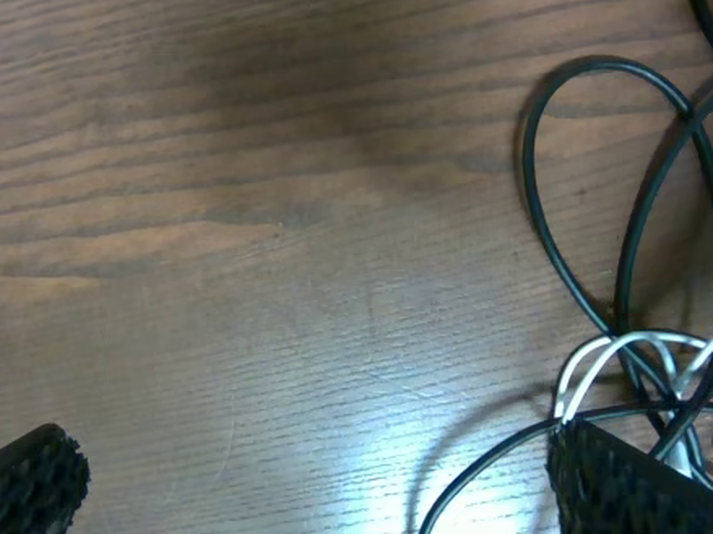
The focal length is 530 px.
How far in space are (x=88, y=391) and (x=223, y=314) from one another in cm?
7.3

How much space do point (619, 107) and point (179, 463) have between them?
24.6 centimetres

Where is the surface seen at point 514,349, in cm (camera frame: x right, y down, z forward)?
(6.7, 3.6, 23.3)

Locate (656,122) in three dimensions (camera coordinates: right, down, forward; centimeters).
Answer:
(12.5, -6.1, 23.1)

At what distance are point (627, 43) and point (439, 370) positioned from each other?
0.159 meters

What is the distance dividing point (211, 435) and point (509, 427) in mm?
131

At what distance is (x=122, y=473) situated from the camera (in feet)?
0.762

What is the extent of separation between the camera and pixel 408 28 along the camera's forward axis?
22.8 centimetres

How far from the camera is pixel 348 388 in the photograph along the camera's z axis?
0.232m

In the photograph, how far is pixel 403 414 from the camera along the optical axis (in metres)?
0.233

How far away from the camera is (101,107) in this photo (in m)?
0.227

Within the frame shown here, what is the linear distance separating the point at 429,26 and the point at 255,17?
75 millimetres

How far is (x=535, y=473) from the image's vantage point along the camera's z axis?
0.234 meters

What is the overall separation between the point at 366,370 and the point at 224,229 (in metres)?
0.088

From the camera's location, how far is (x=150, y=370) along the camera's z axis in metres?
0.231

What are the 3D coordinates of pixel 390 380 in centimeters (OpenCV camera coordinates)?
(1.4, 5.0, 23.2)

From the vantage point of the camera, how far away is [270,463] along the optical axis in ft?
0.764

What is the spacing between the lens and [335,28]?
22.8cm
